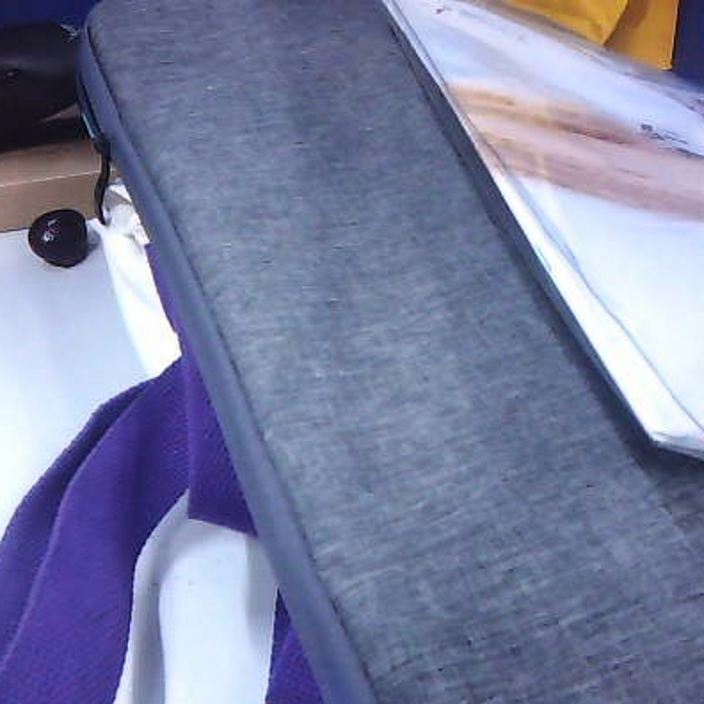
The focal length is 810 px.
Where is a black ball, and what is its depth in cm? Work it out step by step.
Pixel: (59, 237)
Edges: (58, 210), (58, 265)
Apparent size = 265 - 210 = 55 px
Physical size ~ 2.8 cm
Depth = focal length * physical size / apparent size = 810 * 2.8 / 55 = 41.2 cm
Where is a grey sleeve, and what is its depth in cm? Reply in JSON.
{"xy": [475, 443], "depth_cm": 18.2}
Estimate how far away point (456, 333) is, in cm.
21.2
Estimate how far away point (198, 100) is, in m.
0.307
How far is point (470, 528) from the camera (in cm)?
16.4
